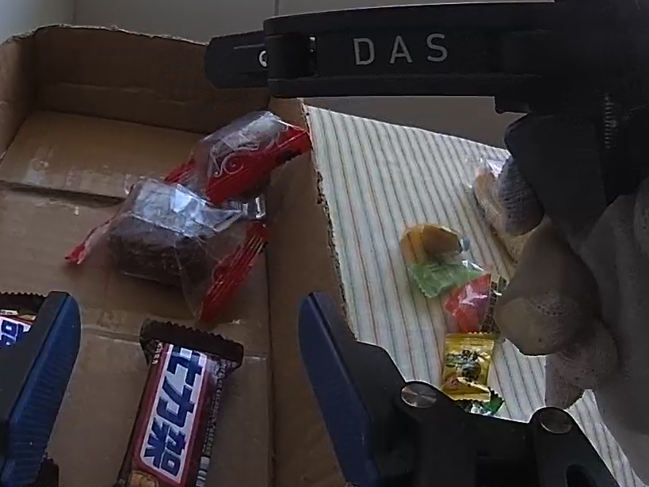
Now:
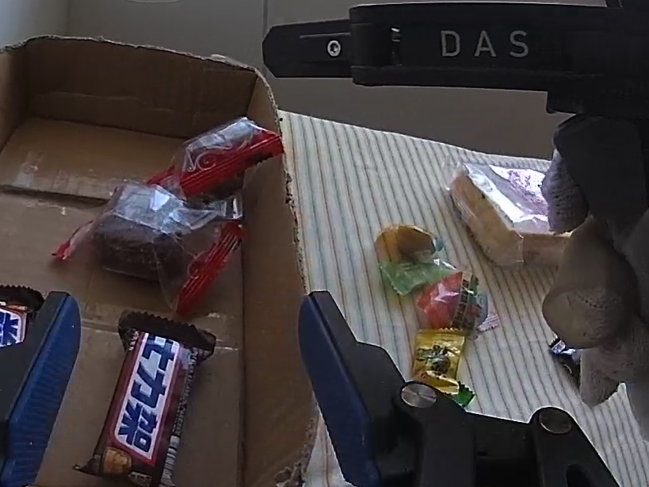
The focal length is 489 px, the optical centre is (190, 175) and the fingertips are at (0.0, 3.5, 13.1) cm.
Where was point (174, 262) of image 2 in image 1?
[198, 266]
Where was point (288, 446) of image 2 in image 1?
[328, 467]
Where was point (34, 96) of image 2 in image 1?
[43, 87]
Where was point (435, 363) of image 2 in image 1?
[465, 369]
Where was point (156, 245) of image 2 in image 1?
[179, 249]
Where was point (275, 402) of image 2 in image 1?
[311, 418]
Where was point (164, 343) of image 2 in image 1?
[190, 356]
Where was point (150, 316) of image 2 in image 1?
[174, 325]
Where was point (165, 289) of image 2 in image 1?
[188, 296]
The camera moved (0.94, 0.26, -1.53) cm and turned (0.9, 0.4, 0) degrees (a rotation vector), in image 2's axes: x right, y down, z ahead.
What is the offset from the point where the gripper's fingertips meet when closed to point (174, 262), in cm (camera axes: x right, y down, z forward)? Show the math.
Match in image 1: (198, 266)
Lens distortion: small
With the camera's turn undone = (198, 266) rotated by (-0.9, -0.4, 0) degrees = (195, 274)
Parallax in x = 195 - 174 = 21 px
Pixels from centre = 195 - 190 = 5 px
Depth = (focal length × move right - pixels from centre × move ahead) / parallax = (489 × 0.94 - 5 × (-1.53)) / 21 = (459.66 - (-7.65)) / 21 = 467.31 / 21 = 22.3 cm
Right of the camera = (x - centre x) × depth / focal length = (174 - 190) × 22.3 / 489 = -0.7 cm
Down from the camera = (y - centre y) × depth / focal length = (262 - 175) × 22.3 / 489 = 4.0 cm
From the fingertips = (right, down, depth) - fingertips = (-0.7, 4.0, 22.3) - (0.0, 3.5, 13.1) = (-0.7, 0.5, 9.2) cm
If I closed now, would that point be between the fingertips? no
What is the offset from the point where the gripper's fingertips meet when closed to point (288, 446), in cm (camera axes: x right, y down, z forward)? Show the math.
Match in image 1: (328, 467)
Lens distortion: too large to triangulate
Depth by eye ≈ 13.8 cm
Right of the camera ≈ 3.2 cm
Down from the camera ≈ 8.7 cm
From the fingertips = (right, down, depth) - fingertips = (3.2, 8.7, 13.8) - (0.0, 3.5, 13.1) = (3.2, 5.2, 0.7) cm
If I closed now, would that point be between the fingertips? no
